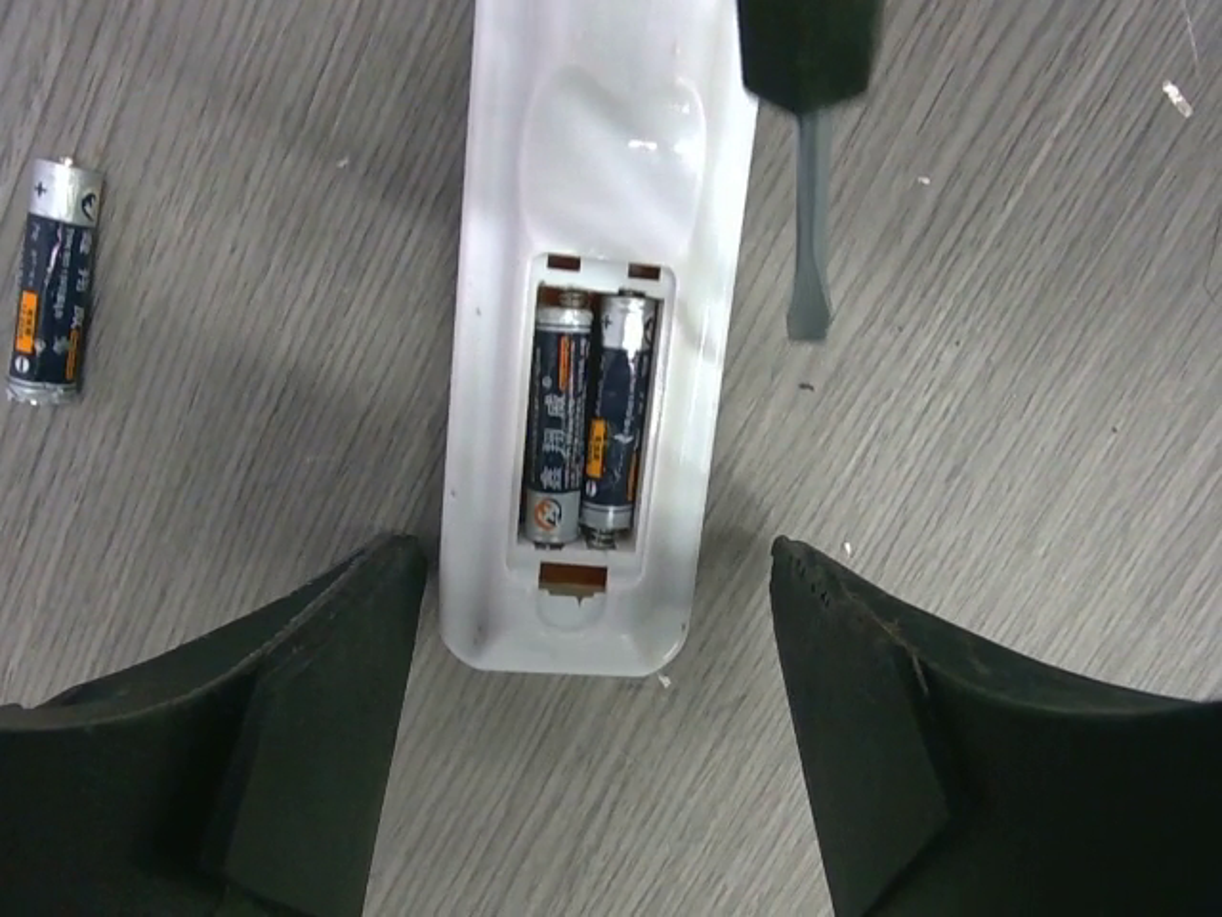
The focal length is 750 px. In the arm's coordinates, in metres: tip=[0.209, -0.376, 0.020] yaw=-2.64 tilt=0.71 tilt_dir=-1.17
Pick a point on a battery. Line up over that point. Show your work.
Battery: pixel (65, 191)
Spot straight below the gripper: (595, 554)
Gap right in the image ≈ -0.089 m
Gap up in the image ≈ 0.067 m
Image right, in the arm's axes = (cos(yaw), sin(yaw)) = (cos(-2.64), sin(-2.64)) = (-0.877, -0.481)
Image up, in the arm's axes = (-sin(yaw), cos(yaw)) = (0.481, -0.877)
Move = gap right × image right + gap up × image up = -0.089 × (-0.877, -0.481) + 0.067 × (0.481, -0.877) = (0.110, -0.016) m
New position = tip + move = (0.209, -0.376) + (0.110, -0.016) = (0.319, -0.392) m
Length of the move = √(0.110² + (-0.016)²) = 0.111 m
Lined up to begin with (within 0.02 m)? 0.111 ≥ 0.02, so no
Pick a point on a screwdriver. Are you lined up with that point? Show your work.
Screwdriver: pixel (808, 48)
Spot straight below the gripper: (595, 554)
Gap right in the image ≈ 0.013 m
Gap up in the image ≈ 0.068 m
Image right, in the arm's axes = (cos(yaw), sin(yaw)) = (cos(-2.64), sin(-2.64)) = (-0.877, -0.481)
Image up, in the arm's axes = (-sin(yaw), cos(yaw)) = (0.481, -0.877)
Move = gap right × image right + gap up × image up = 0.013 × (-0.877, -0.481) + 0.068 × (0.481, -0.877) = (0.021, -0.066) m
New position = tip + move = (0.209, -0.376) + (0.021, -0.066) = (0.230, -0.442) m
Length of the move = √(0.021² + (-0.066)²) = 0.069 m
Lined up (within 0.02 m)? 0.069 ≥ 0.02, so no
